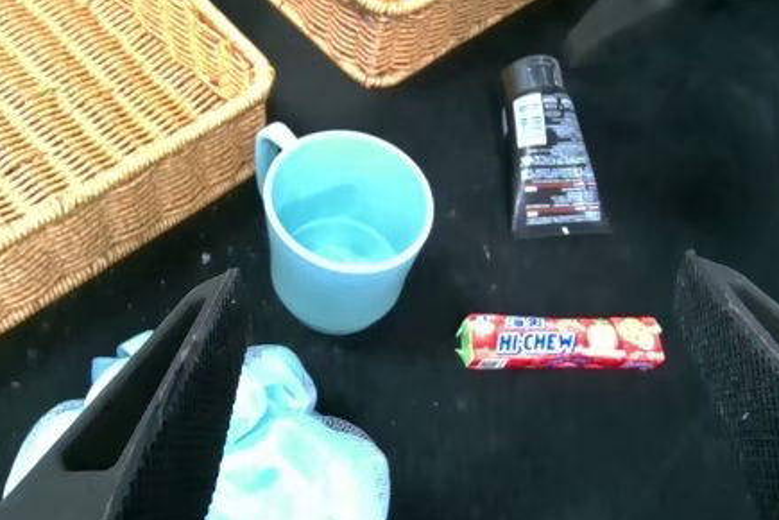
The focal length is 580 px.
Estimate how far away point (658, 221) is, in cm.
42.6
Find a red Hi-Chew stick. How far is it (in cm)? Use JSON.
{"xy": [504, 341], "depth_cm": 33.7}
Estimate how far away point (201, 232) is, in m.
0.35
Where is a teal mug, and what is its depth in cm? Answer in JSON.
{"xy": [344, 189], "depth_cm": 31.4}
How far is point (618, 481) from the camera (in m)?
0.33
